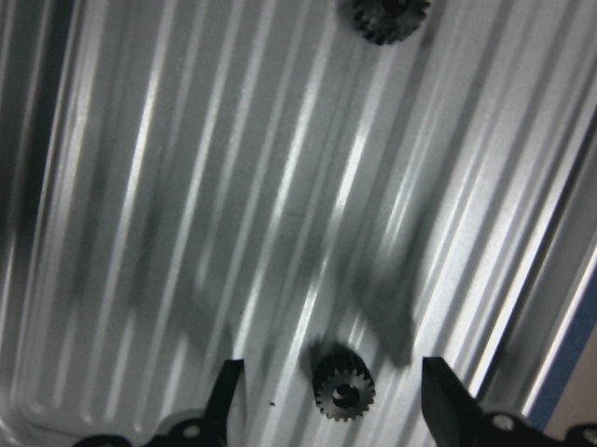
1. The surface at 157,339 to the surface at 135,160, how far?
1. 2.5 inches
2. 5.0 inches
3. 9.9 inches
1
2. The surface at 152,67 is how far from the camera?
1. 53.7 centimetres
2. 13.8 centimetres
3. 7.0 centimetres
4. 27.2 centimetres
2
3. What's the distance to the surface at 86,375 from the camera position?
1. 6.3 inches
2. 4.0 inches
1
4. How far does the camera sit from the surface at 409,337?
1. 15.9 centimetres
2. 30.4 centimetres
1
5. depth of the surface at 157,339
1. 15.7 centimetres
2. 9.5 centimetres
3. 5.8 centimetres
1
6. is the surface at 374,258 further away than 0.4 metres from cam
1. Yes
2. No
2
